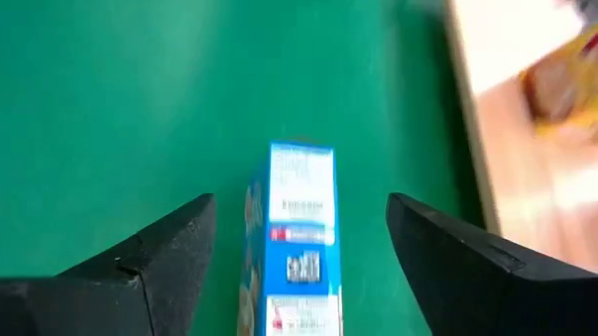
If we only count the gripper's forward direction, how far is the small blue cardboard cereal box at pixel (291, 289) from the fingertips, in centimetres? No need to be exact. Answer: 3 centimetres
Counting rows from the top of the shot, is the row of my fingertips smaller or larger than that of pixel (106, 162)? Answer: larger
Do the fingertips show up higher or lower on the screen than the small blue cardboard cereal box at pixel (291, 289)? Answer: higher
